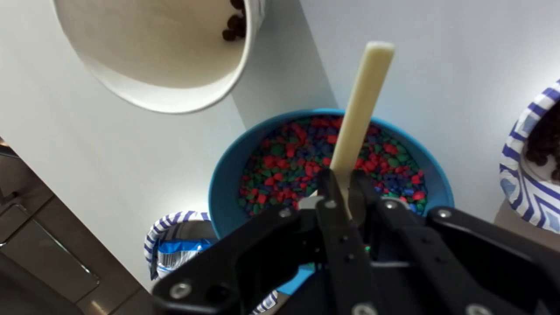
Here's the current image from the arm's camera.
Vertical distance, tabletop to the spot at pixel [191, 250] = 3 centimetres
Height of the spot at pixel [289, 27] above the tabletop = 0 centimetres
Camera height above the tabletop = 25 centimetres
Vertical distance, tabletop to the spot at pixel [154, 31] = 6 centimetres
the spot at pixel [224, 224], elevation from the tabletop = 6 centimetres
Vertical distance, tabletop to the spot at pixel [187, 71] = 7 centimetres
